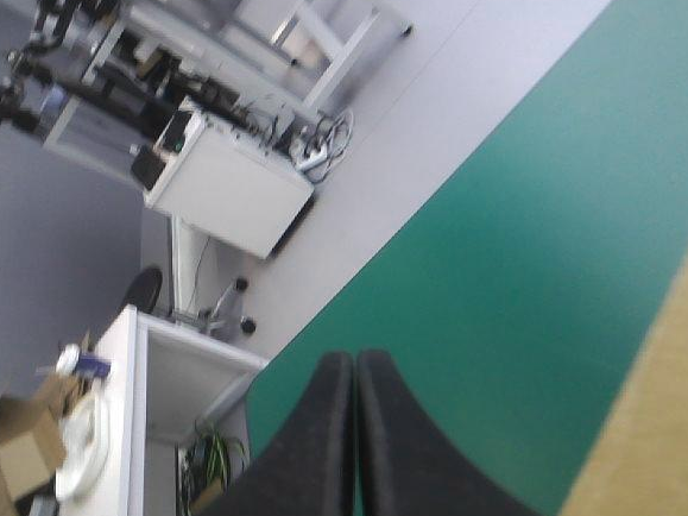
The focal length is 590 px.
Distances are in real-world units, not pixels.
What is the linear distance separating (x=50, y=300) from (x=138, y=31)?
1321 mm

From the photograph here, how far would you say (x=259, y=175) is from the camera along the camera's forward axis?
2.296 meters

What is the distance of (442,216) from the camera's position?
23.74 inches

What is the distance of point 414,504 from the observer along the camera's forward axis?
6.8 centimetres

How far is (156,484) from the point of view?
208.0 cm

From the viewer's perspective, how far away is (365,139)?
90.66 inches

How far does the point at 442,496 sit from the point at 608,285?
0.408 meters

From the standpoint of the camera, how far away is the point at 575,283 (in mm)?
456

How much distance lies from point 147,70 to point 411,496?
107.16 inches

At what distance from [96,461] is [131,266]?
1.983 m

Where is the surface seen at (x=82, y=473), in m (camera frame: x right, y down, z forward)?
(-0.620, 0.512, 1.432)

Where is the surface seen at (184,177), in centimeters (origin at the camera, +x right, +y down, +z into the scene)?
(-59.3, -30.0, 219.1)

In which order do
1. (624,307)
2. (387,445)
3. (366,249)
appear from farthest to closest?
(366,249), (624,307), (387,445)

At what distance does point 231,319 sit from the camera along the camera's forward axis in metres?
2.638

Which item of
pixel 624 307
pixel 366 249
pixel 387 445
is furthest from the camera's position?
pixel 366 249

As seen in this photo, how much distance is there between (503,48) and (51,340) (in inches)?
88.11

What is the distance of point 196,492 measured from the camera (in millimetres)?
2077

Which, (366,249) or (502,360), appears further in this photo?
(366,249)

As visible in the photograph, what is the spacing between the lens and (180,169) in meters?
2.170

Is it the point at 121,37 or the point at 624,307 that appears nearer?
the point at 624,307

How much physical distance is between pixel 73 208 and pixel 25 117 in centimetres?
89.6

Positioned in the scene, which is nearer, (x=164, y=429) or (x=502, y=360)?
(x=502, y=360)

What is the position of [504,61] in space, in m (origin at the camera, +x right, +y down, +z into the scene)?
(0.499, -0.613, 1.815)
